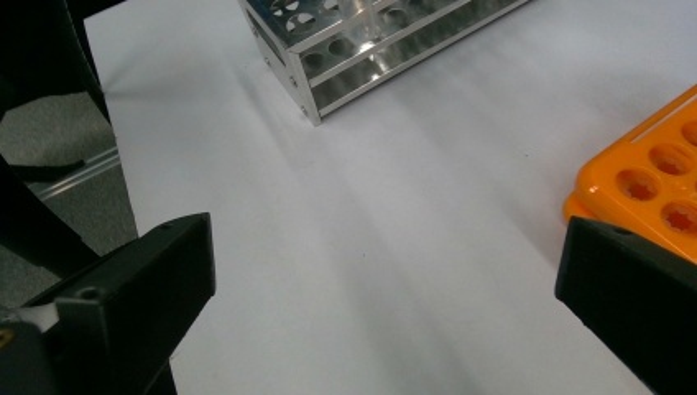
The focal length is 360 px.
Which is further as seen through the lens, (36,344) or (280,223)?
(280,223)

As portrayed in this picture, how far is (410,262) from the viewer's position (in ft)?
0.701

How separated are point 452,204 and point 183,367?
18.8cm

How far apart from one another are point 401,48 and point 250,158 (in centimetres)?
14.4

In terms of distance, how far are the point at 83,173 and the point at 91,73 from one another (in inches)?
43.90

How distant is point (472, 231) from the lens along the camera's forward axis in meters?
0.217

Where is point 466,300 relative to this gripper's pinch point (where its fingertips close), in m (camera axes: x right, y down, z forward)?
(0.057, 0.051, 0.086)

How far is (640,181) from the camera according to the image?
6.64 inches

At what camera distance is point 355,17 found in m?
0.223

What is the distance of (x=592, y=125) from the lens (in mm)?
238

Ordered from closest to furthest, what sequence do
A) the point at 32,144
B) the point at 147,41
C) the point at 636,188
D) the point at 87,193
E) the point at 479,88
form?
the point at 636,188, the point at 479,88, the point at 147,41, the point at 87,193, the point at 32,144

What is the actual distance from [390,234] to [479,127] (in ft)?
0.335

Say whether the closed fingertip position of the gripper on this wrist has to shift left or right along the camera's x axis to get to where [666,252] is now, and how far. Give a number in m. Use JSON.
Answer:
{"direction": "right", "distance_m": 0.055}

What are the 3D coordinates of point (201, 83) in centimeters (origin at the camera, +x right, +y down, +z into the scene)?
(-13.4, -10.4, 32.4)

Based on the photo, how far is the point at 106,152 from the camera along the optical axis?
1.253 metres

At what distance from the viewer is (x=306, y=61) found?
0.816 ft

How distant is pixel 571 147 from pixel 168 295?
249 millimetres

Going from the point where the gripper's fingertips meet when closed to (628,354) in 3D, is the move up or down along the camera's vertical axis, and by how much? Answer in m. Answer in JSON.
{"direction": "down", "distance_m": 0.025}

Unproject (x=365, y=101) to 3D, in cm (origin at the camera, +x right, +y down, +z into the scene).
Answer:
(1.4, -7.6, 28.1)

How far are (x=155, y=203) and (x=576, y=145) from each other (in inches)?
11.76

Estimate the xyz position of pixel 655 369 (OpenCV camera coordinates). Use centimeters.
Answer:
(5.7, 3.2, 6.6)

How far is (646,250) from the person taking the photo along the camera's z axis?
0.231 ft

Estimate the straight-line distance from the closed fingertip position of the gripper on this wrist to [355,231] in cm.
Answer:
11.8

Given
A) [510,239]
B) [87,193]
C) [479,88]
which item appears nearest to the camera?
[510,239]

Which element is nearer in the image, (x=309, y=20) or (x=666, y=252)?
(x=666, y=252)

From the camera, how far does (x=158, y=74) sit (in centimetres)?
34.0

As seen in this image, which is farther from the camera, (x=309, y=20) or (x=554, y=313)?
(x=309, y=20)
